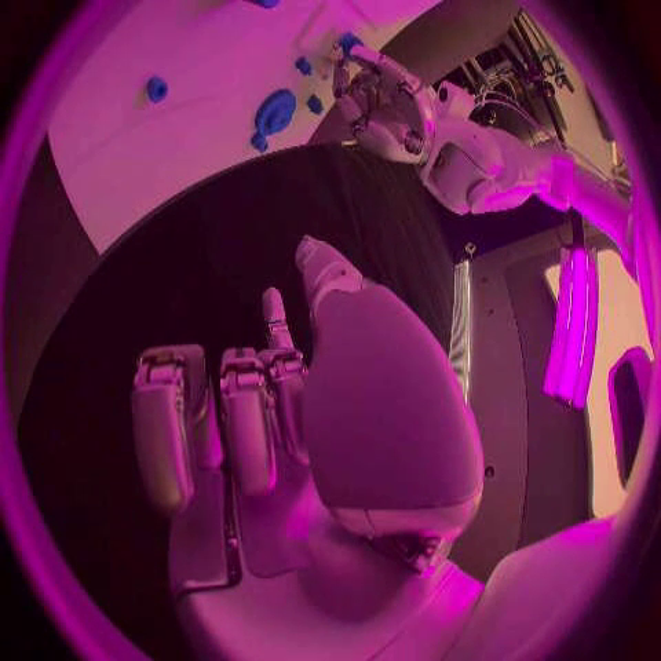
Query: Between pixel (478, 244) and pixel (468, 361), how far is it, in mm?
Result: approximately 1723 mm
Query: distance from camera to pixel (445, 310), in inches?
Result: approximately 65.0 in
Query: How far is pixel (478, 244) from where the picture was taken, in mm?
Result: approximately 2086 mm
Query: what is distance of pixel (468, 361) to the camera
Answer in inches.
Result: approximately 54.1 in
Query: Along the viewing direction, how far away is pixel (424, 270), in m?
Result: approximately 1.433 m
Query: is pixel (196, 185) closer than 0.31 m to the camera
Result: yes
